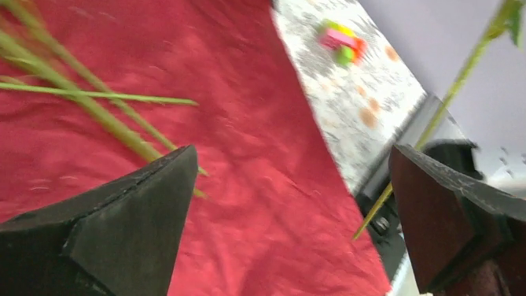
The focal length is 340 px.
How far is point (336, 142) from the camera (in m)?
0.560
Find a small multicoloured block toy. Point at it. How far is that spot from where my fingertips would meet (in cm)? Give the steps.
Where the fingertips would meet: pixel (293, 153), depth ≈ 14.9 cm
Small multicoloured block toy: pixel (340, 39), depth ≈ 62.9 cm
Forward = object depth - fingertip depth = 62.9 - 14.9 = 48.0 cm
Right of the fingertips ≈ 7.9 cm
Down from the fingertips ≈ -15.1 cm
Straight-line distance = √(forward² + right² + down²) = √(48.0² + 7.9² + (-15.1)²) = 50.9 cm
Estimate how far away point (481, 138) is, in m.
0.798
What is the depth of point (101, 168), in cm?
34.6
